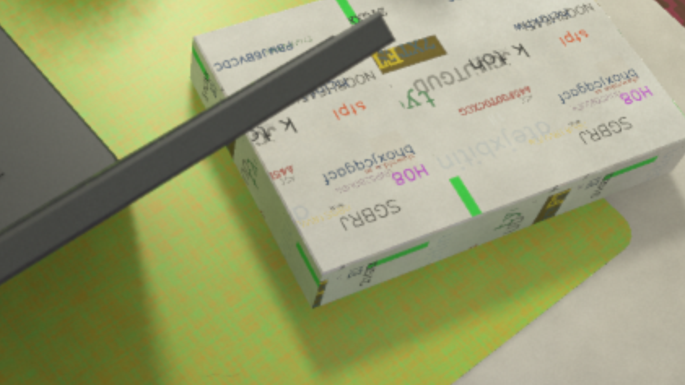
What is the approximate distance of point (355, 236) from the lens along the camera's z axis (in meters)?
0.418

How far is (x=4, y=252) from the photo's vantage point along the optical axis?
0.680 ft

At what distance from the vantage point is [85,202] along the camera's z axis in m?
0.216

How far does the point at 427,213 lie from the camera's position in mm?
429

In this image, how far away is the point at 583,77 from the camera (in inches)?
18.87

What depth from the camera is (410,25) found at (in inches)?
18.90

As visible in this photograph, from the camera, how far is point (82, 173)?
0.434 metres
